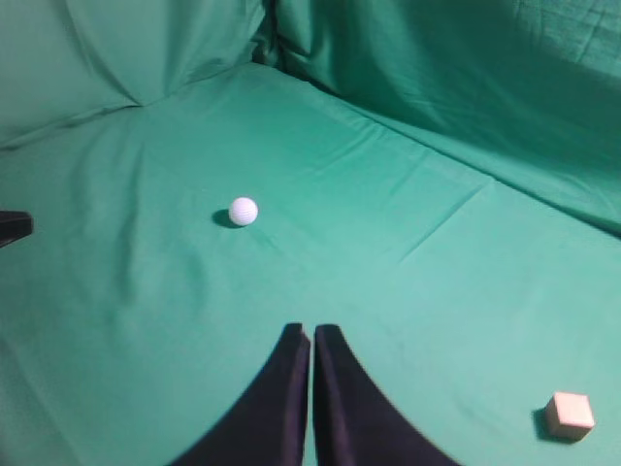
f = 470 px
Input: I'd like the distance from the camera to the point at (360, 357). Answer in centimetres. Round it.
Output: 54 centimetres
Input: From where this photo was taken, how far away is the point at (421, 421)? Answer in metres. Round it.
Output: 0.48 metres
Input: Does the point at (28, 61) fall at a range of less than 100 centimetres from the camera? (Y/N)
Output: Y
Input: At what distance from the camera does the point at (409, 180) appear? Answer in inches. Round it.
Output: 31 inches
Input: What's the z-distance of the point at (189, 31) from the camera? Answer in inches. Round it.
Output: 36 inches
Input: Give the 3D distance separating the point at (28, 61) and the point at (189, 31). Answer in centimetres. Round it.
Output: 29 centimetres
